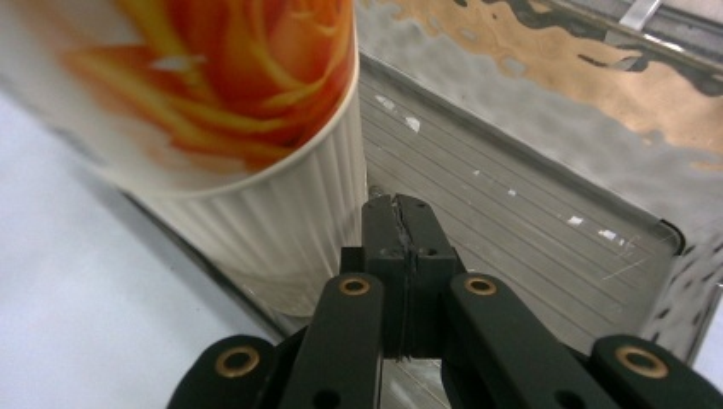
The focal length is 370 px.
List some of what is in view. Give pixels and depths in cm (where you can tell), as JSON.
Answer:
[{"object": "orange-labelled bottle", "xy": [254, 166]}, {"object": "ribbed tray floor", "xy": [512, 230], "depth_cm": 17.7}]

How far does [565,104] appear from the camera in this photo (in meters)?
0.167

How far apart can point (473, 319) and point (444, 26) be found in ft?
0.524

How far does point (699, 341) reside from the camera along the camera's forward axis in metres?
0.123

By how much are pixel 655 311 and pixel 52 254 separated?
0.280 metres

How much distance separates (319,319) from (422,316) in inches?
1.02

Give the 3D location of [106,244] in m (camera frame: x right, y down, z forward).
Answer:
(-0.127, 0.020, 0.184)

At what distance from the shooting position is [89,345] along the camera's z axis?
16.2 centimetres

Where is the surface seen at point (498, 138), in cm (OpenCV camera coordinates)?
(7.5, -3.5, 20.1)

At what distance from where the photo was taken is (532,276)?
0.167m

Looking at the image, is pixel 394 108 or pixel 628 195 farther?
pixel 394 108

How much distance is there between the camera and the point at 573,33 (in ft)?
0.464

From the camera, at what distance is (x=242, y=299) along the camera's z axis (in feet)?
0.552

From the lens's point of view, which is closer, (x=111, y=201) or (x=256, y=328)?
(x=256, y=328)

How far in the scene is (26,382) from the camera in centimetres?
15.6

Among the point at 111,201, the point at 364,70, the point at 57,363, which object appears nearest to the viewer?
the point at 57,363

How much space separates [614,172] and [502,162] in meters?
0.051

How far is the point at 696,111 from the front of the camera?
0.440 ft
